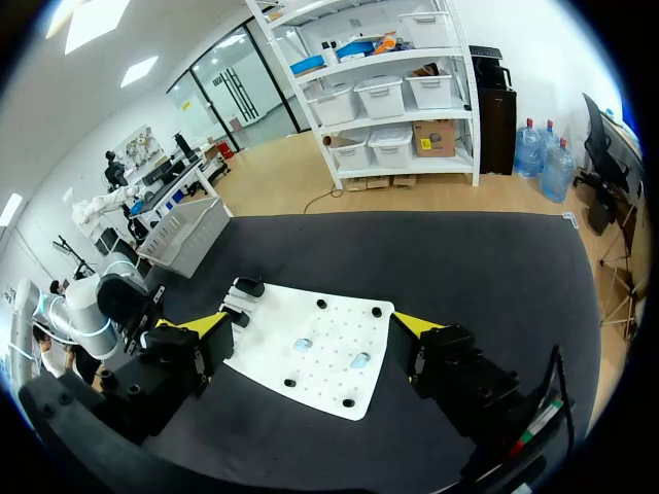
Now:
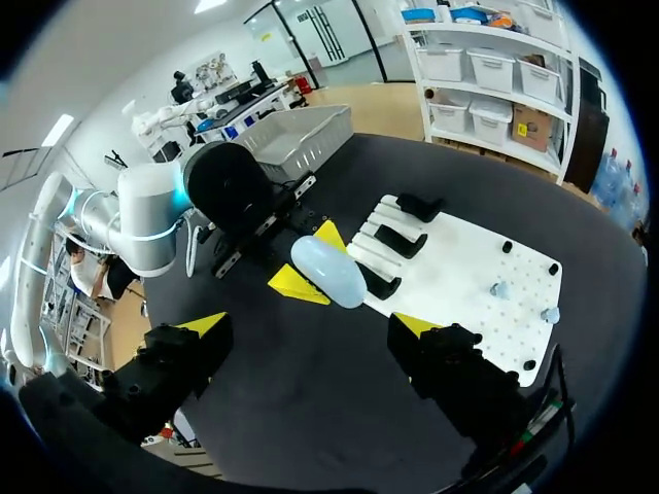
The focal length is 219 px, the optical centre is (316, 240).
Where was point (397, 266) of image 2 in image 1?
[239, 333]
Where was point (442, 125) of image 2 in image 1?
[347, 166]
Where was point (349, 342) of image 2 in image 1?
[217, 389]
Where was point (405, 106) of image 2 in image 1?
[317, 153]
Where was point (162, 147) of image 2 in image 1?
[101, 235]
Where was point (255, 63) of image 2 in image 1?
[177, 135]
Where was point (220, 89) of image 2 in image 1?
[149, 165]
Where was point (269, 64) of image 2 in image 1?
[192, 133]
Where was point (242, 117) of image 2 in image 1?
[166, 199]
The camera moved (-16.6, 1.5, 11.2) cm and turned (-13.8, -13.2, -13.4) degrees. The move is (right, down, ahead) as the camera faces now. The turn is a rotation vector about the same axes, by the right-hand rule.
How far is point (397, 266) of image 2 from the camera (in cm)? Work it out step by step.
Same point in image 1: (239, 333)
Lens distortion: too large to triangulate
Depth by eye: about 24.7 cm
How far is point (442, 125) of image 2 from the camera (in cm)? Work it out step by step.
Same point in image 1: (347, 166)
Lens distortion: too large to triangulate
Depth by eye: about 129.3 cm
